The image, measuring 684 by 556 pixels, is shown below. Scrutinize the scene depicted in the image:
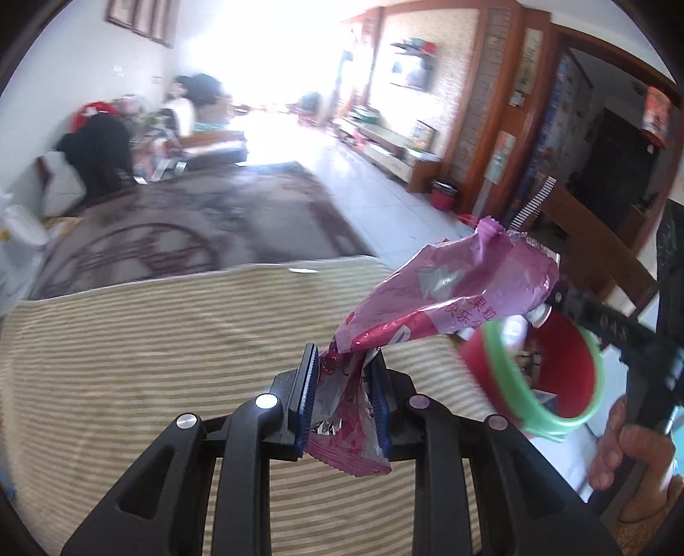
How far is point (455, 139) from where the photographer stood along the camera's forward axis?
2.04 meters

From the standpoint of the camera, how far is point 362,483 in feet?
0.61

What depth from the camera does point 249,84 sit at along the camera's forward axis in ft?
11.18

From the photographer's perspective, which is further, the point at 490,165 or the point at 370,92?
the point at 370,92

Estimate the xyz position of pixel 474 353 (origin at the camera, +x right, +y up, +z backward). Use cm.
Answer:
(16.2, -8.0, -28.5)

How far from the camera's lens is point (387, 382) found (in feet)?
0.28

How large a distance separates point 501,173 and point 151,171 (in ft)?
7.96

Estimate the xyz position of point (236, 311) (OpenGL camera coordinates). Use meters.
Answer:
(-0.128, -0.028, -0.301)

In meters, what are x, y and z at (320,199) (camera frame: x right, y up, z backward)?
(-0.045, 0.185, -0.528)

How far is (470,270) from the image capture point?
8.2cm

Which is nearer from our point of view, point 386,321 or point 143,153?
point 386,321

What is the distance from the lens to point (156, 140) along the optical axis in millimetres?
1074

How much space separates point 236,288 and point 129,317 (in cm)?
16.0

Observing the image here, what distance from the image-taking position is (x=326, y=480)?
18.5cm

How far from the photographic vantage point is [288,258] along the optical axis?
1.253 ft

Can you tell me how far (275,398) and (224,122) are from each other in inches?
133.16

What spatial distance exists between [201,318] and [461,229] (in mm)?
2084

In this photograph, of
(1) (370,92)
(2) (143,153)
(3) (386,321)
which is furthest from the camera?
(1) (370,92)

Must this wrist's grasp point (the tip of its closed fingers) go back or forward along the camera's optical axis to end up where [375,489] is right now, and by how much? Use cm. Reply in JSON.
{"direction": "forward", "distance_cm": 5.1}

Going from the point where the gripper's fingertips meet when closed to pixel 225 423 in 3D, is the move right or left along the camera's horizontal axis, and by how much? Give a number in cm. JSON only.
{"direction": "left", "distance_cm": 3.5}

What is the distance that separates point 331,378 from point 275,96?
17.111 feet

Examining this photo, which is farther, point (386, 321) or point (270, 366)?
point (270, 366)

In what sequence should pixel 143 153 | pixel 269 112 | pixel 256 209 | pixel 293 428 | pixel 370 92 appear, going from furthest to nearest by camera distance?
pixel 269 112
pixel 370 92
pixel 143 153
pixel 256 209
pixel 293 428

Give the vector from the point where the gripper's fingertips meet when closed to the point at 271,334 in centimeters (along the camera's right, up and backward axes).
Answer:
(-7.9, -1.8, -15.6)

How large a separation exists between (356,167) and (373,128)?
0.78m

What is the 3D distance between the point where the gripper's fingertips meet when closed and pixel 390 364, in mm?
163

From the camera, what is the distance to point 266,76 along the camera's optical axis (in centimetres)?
337.2
